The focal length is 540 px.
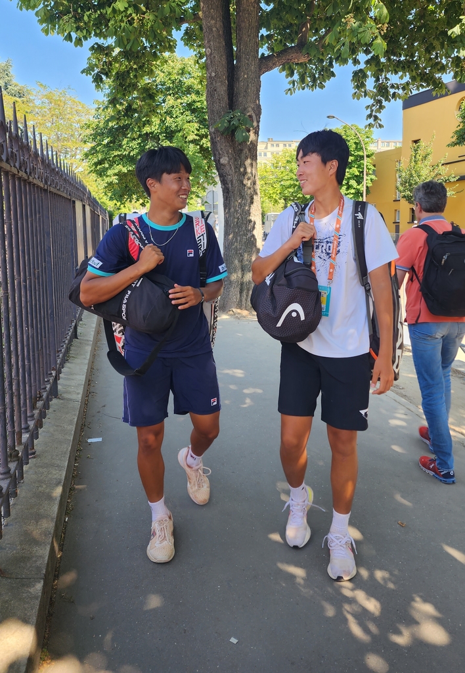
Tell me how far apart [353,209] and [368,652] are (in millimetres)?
1944

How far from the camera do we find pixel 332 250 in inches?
103

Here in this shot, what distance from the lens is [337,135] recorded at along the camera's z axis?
2584mm

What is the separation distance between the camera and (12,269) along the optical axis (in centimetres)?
301

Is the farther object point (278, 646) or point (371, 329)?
point (371, 329)

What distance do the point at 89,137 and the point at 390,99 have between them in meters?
20.0

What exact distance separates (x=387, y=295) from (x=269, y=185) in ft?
193

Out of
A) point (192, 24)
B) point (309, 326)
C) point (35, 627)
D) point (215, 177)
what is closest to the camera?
point (35, 627)

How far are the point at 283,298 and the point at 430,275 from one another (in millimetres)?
1571

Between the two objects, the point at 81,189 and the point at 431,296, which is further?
the point at 81,189

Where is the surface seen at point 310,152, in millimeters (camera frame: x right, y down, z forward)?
(376, -891, 2604)

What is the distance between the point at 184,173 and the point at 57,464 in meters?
1.90

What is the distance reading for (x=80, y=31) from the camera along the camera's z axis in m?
9.27

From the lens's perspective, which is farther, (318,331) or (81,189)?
(81,189)

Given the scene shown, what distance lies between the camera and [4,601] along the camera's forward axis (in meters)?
2.12

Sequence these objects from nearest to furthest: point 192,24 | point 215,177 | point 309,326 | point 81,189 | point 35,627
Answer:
1. point 35,627
2. point 309,326
3. point 81,189
4. point 192,24
5. point 215,177

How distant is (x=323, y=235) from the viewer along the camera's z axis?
104 inches

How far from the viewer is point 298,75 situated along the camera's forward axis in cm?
1163

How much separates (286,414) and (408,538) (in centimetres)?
103

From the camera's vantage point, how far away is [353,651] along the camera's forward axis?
7.21 ft

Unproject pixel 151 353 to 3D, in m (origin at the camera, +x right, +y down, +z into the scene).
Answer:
(-0.39, 0.08, 2.61)

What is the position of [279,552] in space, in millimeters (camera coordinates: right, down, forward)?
(249, 1142, 2850)

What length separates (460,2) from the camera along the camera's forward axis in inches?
336
